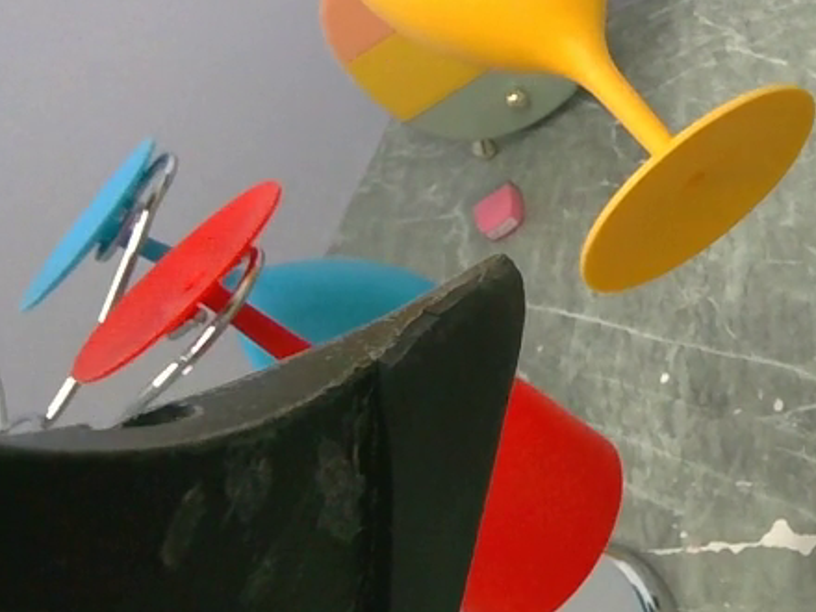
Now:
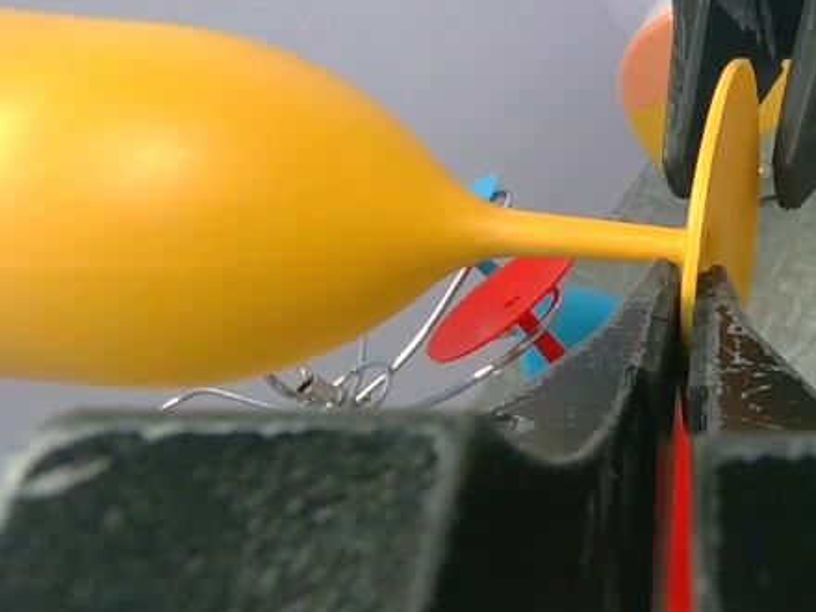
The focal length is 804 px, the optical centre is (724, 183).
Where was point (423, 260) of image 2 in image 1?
moved
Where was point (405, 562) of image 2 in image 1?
on the gripper
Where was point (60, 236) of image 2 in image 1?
out of view
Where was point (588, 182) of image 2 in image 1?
[323, 157]
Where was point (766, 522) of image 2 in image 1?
on the gripper
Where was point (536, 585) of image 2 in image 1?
on the gripper
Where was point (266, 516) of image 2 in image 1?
on the gripper
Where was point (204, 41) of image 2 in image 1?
out of view
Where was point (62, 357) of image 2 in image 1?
out of view
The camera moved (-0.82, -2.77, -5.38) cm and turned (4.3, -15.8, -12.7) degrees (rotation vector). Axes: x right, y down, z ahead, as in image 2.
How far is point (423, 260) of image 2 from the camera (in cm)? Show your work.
Same point in image 1: it moved, so can't triangulate
Depth: about 15.9 cm
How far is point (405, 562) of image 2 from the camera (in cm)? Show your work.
Same point in image 1: it moves with the camera, so can't triangulate
Depth: about 3.1 cm
